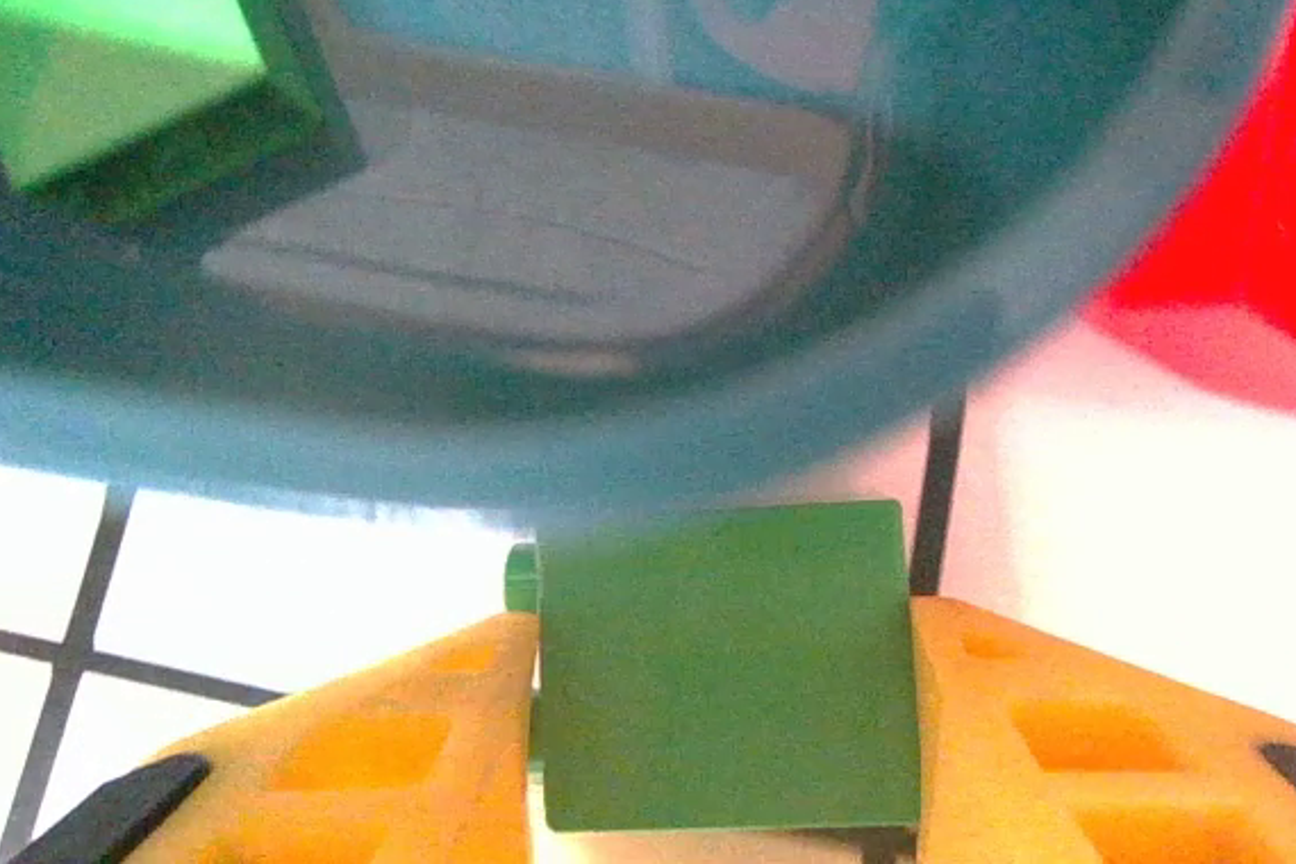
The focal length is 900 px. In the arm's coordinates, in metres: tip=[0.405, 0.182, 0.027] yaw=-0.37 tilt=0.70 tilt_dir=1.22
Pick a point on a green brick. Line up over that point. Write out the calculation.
Green brick: at (726, 655)
Where the gripper would land: (721, 659)
Error right in the picture ≈ 0.001 m
Error up in the picture ≈ 0.001 m
Picture right, in the arm's axes = (cos(yaw), sin(yaw)) = (cos(-0.37), sin(-0.37)) = (0.932, -0.362)
Picture up, in the arm's axes = (-sin(yaw), cos(yaw)) = (0.362, 0.932)
Move = error right × picture right + error up × picture up = 0.001 × (0.932, -0.362) + 0.001 × (0.362, 0.932) = (0.001, 0.001) m
Goal = tip + move = (0.405, 0.182) + (0.001, 0.001) = (0.406, 0.183) m
Length of the move = √(0.001² + 0.001²) = 0.001 m
Already lined up (within 0.02 m)? 0.001 < 0.02, so yes
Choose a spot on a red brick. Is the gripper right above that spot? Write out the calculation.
Red brick: at (1283, 260)
Where the gripper would land: (721, 659)
Error right in the picture ≈ 0.054 m
Error up in the picture ≈ 0.037 m
Picture right, in the arm's axes = (cos(yaw), sin(yaw)) = (cos(-0.37), sin(-0.37)) = (0.932, -0.362)
Picture up, in the arm's axes = (-sin(yaw), cos(yaw)) = (0.362, 0.932)
Move = error right × picture right + error up × picture up = 0.054 × (0.932, -0.362) + 0.037 × (0.362, 0.932) = (0.064, 0.015) m
Goal = tip + move = (0.405, 0.182) + (0.064, 0.015) = (0.469, 0.197) m
Length of the move = √(0.064² + 0.015²) = 0.066 m
Lined up (within 0.02 m)? 0.066 ≥ 0.02, so no
